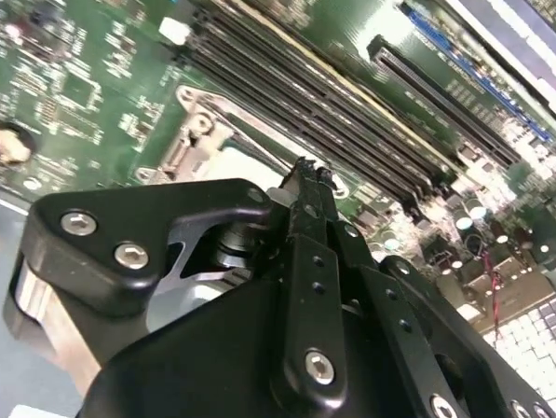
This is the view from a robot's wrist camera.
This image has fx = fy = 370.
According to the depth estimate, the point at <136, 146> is 19.6 cm from the camera.
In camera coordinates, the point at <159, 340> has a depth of 6.2 cm.
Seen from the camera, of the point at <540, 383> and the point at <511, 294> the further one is the point at <511, 294>.
